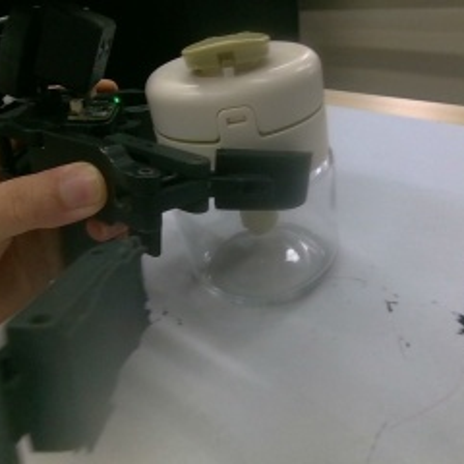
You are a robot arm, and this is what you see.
Looking through the camera, the cream plastic lid seen at 231,97 is about 0.156 m away.
Tip to tip, the pale yellow flat handle seen at 227,49 measures about 0.030 m.
The pale yellow flat handle seen at 227,49 and the cream plastic lid seen at 231,97 are 0.018 m apart.
The width across the pale yellow flat handle seen at 227,49 works out to 0.014 m.
